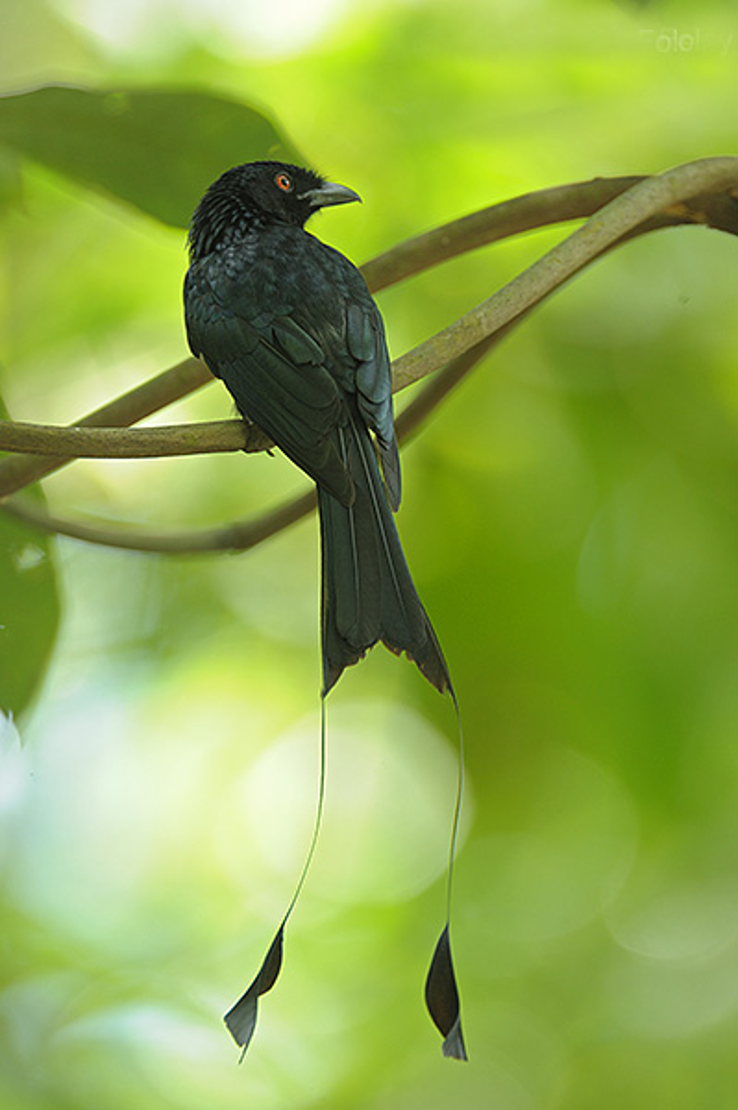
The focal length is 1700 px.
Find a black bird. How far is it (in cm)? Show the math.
Pixel: (326, 428)
Edge pixels: (267, 161), (444, 1049)
Span in pixels = √((444 − 267)² + (1049 − 161)²) = 905 px
Actual span ≈ 47.0 cm
Depth = focal length × actual span / span in pixels = 1700 × 47.0 / 905 = 88.3 cm
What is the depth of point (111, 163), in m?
1.088
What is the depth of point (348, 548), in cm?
80.1
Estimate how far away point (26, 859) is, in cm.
117.7
